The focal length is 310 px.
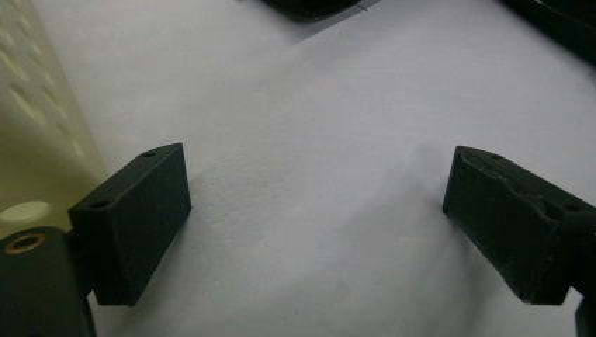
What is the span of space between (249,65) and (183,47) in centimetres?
3.0

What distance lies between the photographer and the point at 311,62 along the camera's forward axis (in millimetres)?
128

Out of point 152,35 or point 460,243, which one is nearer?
point 460,243

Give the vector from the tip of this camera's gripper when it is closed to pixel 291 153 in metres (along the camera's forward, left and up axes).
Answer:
(0.002, 0.007, 0.001)

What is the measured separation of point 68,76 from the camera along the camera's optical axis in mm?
122

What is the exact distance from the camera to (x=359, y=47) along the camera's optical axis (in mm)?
132

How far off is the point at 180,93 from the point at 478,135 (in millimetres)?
116

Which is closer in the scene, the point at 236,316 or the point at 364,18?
the point at 236,316

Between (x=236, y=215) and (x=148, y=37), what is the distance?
9.1 cm

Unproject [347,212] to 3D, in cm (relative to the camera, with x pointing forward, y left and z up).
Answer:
(10.0, -1.6, -1.4)

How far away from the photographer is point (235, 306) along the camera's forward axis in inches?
3.45

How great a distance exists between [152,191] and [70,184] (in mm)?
29

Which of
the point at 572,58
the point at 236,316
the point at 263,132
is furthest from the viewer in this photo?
the point at 572,58

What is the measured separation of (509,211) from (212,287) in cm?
7.9

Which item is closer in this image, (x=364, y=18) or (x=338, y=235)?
(x=338, y=235)

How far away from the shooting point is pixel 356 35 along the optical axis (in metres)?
0.135

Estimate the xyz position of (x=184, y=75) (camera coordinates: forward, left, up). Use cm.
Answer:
(12.3, 4.6, 3.8)

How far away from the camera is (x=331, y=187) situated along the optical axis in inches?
4.10

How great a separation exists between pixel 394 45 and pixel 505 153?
0.063 m

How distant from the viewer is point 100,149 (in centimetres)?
10.8

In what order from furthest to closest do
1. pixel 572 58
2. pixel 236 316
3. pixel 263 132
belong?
pixel 572 58
pixel 263 132
pixel 236 316

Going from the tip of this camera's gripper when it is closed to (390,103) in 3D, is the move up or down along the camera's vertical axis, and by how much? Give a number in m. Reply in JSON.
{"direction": "up", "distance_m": 0.021}

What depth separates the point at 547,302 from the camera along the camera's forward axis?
6.0cm

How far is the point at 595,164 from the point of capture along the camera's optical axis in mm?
111

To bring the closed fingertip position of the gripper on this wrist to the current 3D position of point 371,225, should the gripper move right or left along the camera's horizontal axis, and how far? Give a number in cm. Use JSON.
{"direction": "right", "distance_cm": 1.9}

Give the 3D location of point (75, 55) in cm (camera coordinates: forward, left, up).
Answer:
(12.6, 9.3, 4.7)

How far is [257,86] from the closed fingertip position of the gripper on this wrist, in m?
0.038
